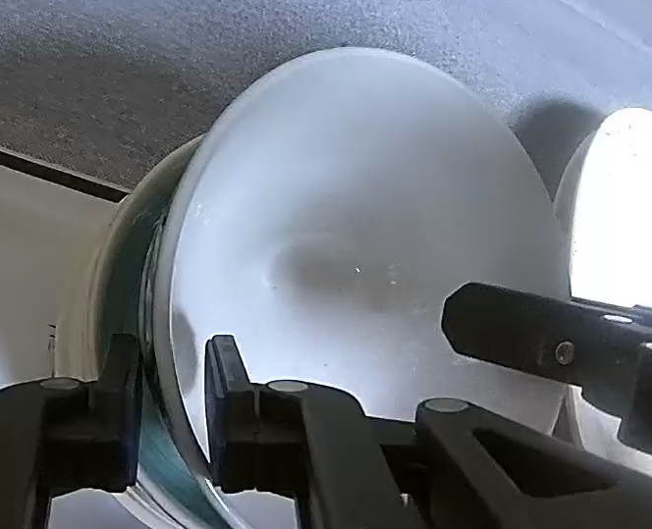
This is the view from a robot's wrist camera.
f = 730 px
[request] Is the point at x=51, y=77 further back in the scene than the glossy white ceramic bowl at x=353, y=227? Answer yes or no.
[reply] Yes.
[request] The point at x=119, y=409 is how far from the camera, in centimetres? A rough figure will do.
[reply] 10 cm.
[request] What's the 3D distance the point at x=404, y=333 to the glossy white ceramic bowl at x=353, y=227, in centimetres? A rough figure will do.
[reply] 3 cm.
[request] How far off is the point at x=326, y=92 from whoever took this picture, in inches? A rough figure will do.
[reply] 7 in.
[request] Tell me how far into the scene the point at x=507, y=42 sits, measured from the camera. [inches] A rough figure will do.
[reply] 14 in.
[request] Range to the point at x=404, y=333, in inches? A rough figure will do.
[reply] 8 in.
